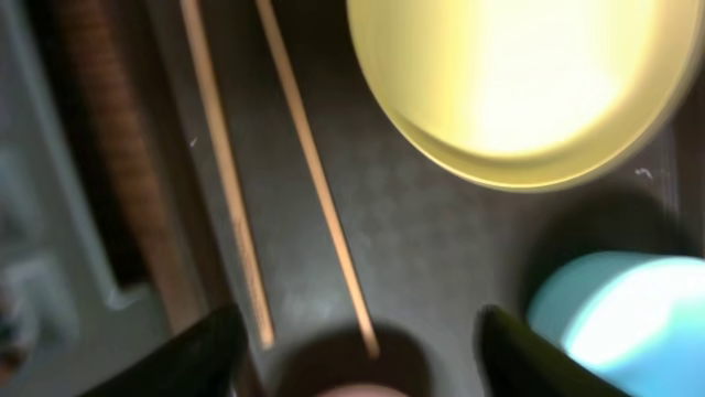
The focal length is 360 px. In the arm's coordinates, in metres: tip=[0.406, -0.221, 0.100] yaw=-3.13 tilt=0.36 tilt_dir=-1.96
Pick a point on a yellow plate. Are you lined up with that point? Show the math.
Yellow plate: at (527, 87)
Where the gripper would land: (325, 237)
Error right in the image ≈ 0.106 m
Error up in the image ≈ 0.081 m
Image right, in the arm's axes = (cos(yaw), sin(yaw)) = (cos(-3.13), sin(-3.13)) = (-1.000, -0.012)
Image up, in the arm's axes = (-sin(yaw), cos(yaw)) = (0.012, -1.000)
Move = error right · image right + error up · image up = 0.106 · (-1.000, -0.012) + 0.081 · (0.012, -1.000) = (-0.105, -0.082) m
Goal = tip + move = (0.406, -0.221) + (-0.105, -0.082) = (0.301, -0.303) m
Distance to move = √((-0.105)² + (-0.082)²) = 0.133 m
Lined up (within 0.02 m)? 0.133 ≥ 0.02, so no
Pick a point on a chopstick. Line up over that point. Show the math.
Chopstick: at (199, 33)
Where the gripper would land: (325, 237)
Error right in the image ≈ -0.060 m
Error up in the image ≈ 0.101 m
Image right, in the arm's axes = (cos(yaw), sin(yaw)) = (cos(-3.13), sin(-3.13)) = (-1.000, -0.012)
Image up, in the arm's axes = (-sin(yaw), cos(yaw)) = (0.012, -1.000)
Move = error right · image right + error up · image up = -0.060 · (-1.000, -0.012) + 0.101 · (0.012, -1.000) = (0.061, -0.100) m
Goal = tip + move = (0.406, -0.221) + (0.061, -0.100) = (0.467, -0.321) m
Distance to move = √(0.061² + (-0.100)²) = 0.117 m
Lined up already (within 0.02 m)? 0.117 ≥ 0.02, so no
